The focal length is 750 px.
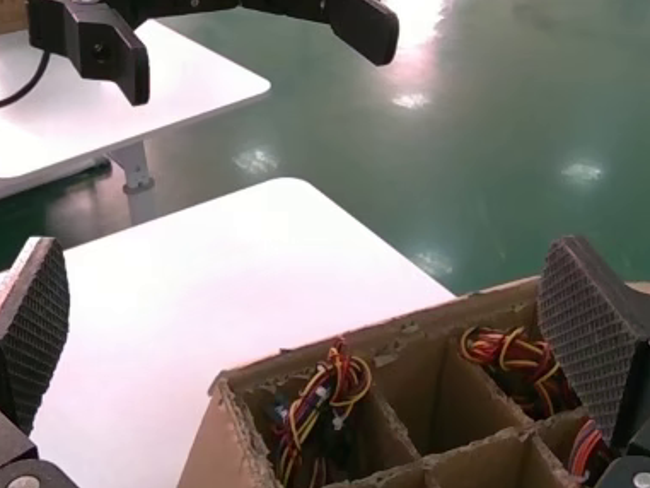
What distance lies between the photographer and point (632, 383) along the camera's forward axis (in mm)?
121

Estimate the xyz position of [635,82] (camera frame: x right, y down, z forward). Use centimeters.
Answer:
(109.0, -57.4, 272.8)

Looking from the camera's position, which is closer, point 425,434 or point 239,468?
point 239,468

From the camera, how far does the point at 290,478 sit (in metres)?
0.468

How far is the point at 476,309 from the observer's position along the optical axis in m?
0.543

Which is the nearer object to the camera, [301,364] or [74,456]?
[301,364]

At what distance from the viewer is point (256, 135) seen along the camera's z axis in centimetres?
242.0

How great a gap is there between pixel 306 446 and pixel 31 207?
5.901ft

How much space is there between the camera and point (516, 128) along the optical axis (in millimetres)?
2450

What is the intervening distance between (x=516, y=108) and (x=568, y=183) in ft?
1.564

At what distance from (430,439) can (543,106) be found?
219.7 cm

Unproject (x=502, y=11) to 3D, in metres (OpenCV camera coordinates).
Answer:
(0.763, -1.017, 3.293)

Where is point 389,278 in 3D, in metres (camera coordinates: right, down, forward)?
(0.083, 0.046, 1.001)

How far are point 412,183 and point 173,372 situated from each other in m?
1.443

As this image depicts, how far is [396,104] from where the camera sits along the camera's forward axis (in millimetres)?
2585

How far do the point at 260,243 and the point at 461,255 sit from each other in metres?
0.961

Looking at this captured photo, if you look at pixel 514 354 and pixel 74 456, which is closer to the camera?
pixel 514 354

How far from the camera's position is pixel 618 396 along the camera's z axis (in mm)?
123

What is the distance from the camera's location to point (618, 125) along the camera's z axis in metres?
2.481

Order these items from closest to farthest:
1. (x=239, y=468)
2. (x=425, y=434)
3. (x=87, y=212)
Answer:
(x=239, y=468) < (x=425, y=434) < (x=87, y=212)

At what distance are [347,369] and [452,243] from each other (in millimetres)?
1522

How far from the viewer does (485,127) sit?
8.087 feet

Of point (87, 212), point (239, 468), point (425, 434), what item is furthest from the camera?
point (87, 212)
